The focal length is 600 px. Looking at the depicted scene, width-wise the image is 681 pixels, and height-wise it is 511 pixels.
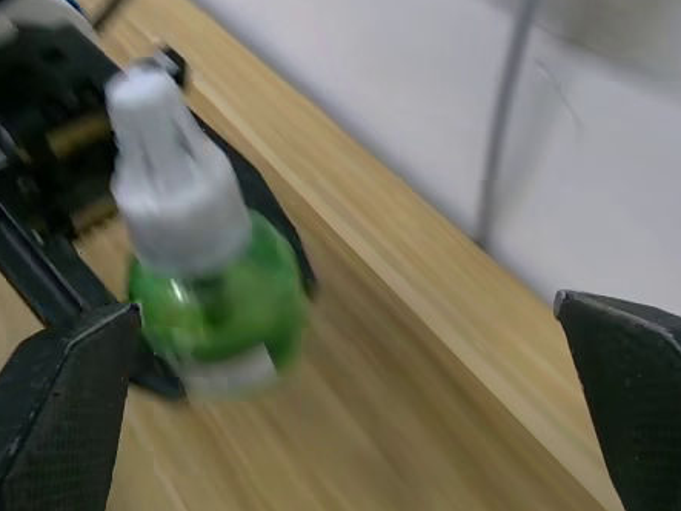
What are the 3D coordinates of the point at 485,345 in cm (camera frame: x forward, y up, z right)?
(31.5, -4.7, 7.4)

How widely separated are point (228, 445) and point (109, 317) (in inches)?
8.53

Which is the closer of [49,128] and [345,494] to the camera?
[49,128]

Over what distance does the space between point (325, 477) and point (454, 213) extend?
0.193 metres

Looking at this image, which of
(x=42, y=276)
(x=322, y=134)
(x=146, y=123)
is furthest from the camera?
(x=322, y=134)

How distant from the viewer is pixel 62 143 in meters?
0.155

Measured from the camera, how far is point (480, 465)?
275 millimetres

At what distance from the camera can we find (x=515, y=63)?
0.279 m

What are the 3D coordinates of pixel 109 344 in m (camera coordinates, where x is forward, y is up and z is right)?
(0.086, -0.013, -0.034)

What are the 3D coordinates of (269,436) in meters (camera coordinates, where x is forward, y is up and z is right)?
(0.290, -0.088, -0.035)

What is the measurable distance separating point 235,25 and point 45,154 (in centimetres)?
41.9

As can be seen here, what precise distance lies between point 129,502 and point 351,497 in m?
0.103

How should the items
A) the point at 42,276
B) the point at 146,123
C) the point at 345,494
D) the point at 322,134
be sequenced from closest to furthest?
the point at 146,123
the point at 42,276
the point at 345,494
the point at 322,134

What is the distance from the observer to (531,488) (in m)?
0.268

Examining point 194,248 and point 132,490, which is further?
point 132,490

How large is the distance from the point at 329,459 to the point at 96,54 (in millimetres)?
202

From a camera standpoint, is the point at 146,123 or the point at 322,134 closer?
the point at 146,123

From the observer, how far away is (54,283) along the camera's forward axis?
0.470ft

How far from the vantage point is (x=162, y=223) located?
0.368ft

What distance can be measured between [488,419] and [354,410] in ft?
0.208

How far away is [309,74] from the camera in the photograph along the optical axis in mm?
462

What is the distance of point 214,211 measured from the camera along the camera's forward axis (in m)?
0.116

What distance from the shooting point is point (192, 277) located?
0.402ft
